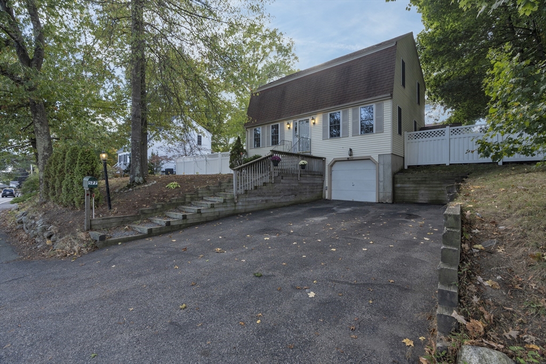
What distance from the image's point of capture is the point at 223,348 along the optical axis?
232cm

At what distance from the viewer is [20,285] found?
4105 millimetres

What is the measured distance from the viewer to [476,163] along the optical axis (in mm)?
10477

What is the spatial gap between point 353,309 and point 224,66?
349 inches

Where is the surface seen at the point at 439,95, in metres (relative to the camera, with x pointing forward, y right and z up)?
(15.12, 9.99, 5.20)

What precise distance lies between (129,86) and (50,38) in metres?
3.13

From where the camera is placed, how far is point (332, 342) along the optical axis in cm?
234

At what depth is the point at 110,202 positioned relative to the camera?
7.76 metres

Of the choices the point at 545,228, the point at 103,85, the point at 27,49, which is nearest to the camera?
the point at 545,228

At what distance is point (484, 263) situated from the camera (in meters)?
2.79

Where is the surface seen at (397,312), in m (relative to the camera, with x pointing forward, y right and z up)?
(2.77, 1.37, -1.43)

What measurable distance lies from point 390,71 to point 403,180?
4709mm

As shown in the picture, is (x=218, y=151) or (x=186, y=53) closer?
(x=186, y=53)

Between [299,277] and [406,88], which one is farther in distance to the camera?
[406,88]

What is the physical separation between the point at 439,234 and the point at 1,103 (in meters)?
14.8

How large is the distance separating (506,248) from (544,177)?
4.18 m

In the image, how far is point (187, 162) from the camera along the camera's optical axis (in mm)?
18781

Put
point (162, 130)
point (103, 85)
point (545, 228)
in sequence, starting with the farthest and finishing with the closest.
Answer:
point (162, 130) → point (103, 85) → point (545, 228)

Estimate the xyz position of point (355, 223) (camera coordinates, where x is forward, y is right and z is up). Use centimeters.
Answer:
(680, 223, -112)

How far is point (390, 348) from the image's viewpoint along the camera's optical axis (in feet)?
7.36

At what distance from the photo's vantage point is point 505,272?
2596 mm

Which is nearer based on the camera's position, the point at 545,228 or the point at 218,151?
the point at 545,228

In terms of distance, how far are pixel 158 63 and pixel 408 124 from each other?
38.7 feet
